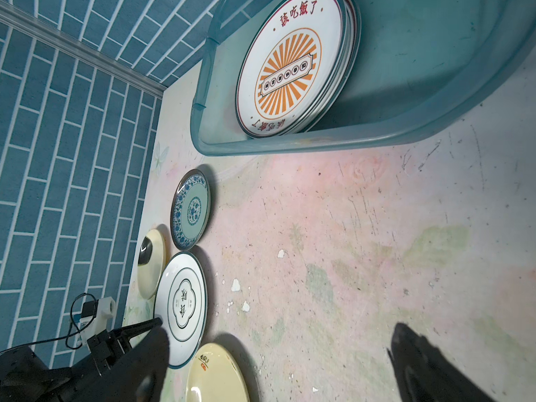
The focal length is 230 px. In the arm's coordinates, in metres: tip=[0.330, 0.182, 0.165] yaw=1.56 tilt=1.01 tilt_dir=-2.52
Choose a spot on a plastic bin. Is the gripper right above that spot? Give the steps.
Plastic bin: pixel (447, 39)
Going straight down, the gripper lands at: (397, 305)
Error right in the image ~ 0.073 m
Error up in the image ~ 0.215 m
Image right, in the arm's axes = (cos(yaw), sin(yaw)) = (cos(1.56), sin(1.56)) = (0.011, 1.000)
Image up, in the arm's axes = (-sin(yaw), cos(yaw)) = (-1.000, 0.011)
Move = error right * image right + error up * image up = 0.073 * (0.011, 1.000) + 0.215 * (-1.000, 0.011) = (-0.214, 0.075) m
Target = tip + move = (0.330, 0.182) + (-0.214, 0.075) = (0.116, 0.257) m
Length of the move = sqrt((-0.214)**2 + 0.075**2) = 0.227 m
Lined up (within 0.02 m)? 0.227 >= 0.02, so no
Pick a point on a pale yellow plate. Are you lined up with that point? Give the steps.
Pale yellow plate: pixel (215, 382)
Going straight down, the gripper lands at: (397, 305)
Error right in the image ~ -0.265 m
Error up in the image ~ -0.120 m
Image right, in the arm's axes = (cos(yaw), sin(yaw)) = (cos(1.56), sin(1.56)) = (0.011, 1.000)
Image up, in the arm's axes = (-sin(yaw), cos(yaw)) = (-1.000, 0.011)
Move = error right * image right + error up * image up = -0.265 * (0.011, 1.000) + (-0.120) * (-1.000, 0.011) = (0.117, -0.266) m
Target = tip + move = (0.330, 0.182) + (0.117, -0.266) = (0.447, -0.084) m
Length of the move = sqrt(0.117**2 + (-0.266)**2) = 0.291 m
Lined up (within 0.02 m)? 0.291 >= 0.02, so no
